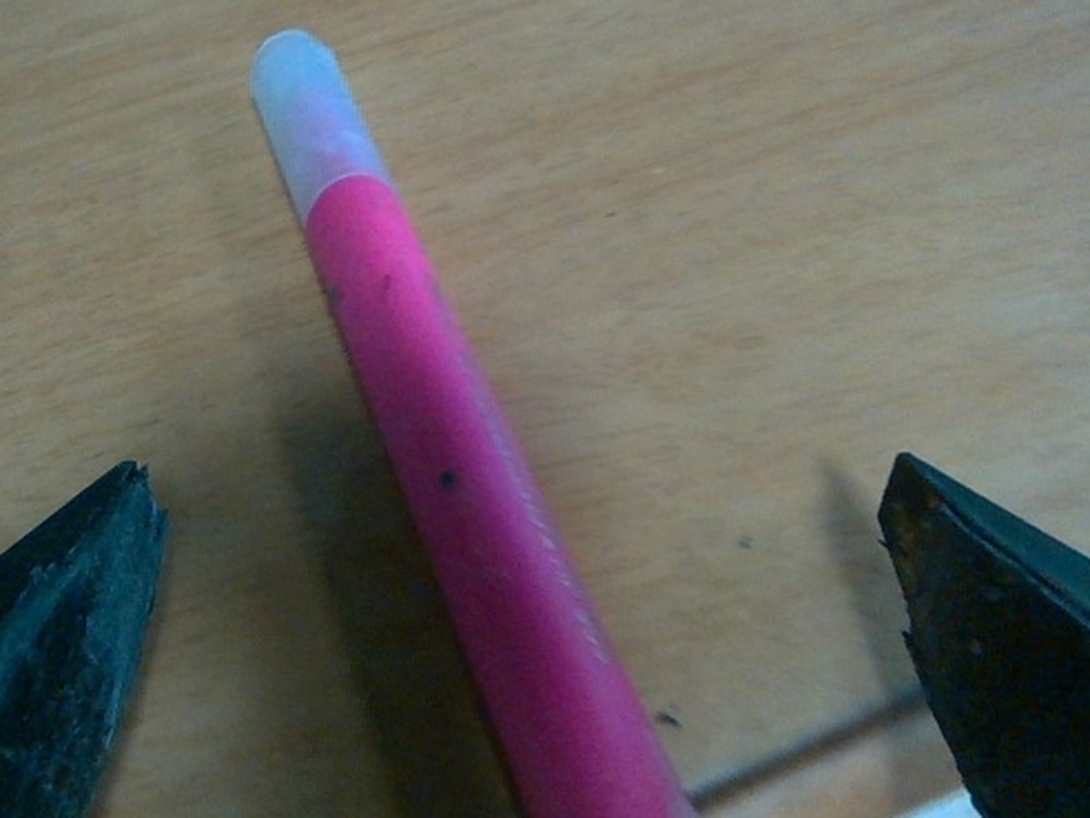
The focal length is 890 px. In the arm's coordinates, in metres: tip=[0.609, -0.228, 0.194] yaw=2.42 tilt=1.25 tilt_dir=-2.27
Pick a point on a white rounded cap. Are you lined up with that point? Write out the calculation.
White rounded cap: pixel (311, 118)
Spot straight below the gripper: (512, 483)
Gap right in the image: about -0.026 m
Gap up in the image: about 0.058 m
Image right, in the arm's axes = (cos(yaw), sin(yaw)) = (cos(2.42), sin(2.42)) = (-0.751, 0.661)
Image up, in the arm's axes = (-sin(yaw), cos(yaw)) = (-0.661, -0.751)
Move = gap right * image right + gap up * image up = -0.026 * (-0.751, 0.661) + 0.058 * (-0.661, -0.751) = (-0.019, -0.061) m
New position = tip + move = (0.609, -0.228) + (-0.019, -0.061) = (0.590, -0.289) m
Distance to move = sqrt((-0.019)^2 + (-0.061)^2) = 0.064 m
Lined up (within 0.02 m)? 0.064 >= 0.02, so no
